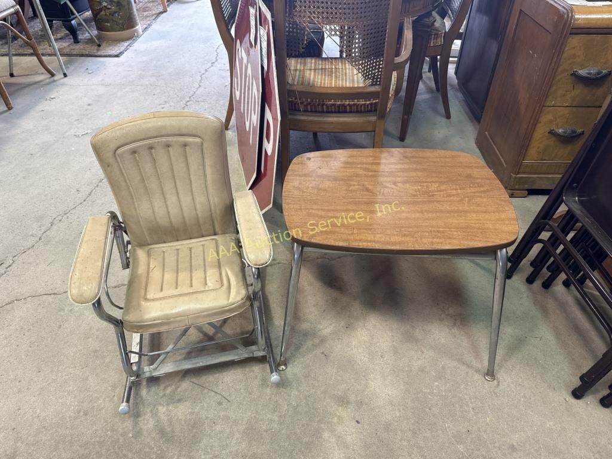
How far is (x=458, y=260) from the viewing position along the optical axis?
1689 mm

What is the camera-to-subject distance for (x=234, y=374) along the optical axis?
128 cm

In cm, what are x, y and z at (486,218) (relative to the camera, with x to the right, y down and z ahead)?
(50, -3, 105)

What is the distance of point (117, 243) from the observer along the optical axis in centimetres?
121

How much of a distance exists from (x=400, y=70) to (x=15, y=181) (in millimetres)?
2090

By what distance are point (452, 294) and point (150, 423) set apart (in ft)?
3.79

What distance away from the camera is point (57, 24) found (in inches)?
157

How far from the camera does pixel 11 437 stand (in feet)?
3.70

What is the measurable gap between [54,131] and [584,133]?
2.97m

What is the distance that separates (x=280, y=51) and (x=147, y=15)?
3.63 m

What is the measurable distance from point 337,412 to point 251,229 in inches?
25.0

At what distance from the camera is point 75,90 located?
9.50 ft

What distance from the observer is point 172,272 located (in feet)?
3.78

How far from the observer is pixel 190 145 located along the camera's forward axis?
109 centimetres

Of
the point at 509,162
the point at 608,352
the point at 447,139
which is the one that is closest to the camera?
the point at 608,352

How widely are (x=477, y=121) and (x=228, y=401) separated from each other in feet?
7.55

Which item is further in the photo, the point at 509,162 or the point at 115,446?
the point at 509,162

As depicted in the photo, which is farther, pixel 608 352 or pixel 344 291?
pixel 344 291

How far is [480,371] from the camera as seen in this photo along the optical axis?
1.27m

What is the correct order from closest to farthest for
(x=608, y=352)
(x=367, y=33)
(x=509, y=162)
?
(x=608, y=352), (x=367, y=33), (x=509, y=162)

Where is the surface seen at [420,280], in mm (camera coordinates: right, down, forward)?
(471, 208, 1574)

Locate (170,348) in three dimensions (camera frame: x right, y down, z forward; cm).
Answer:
(-46, 41, 130)

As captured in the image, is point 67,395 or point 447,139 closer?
point 67,395
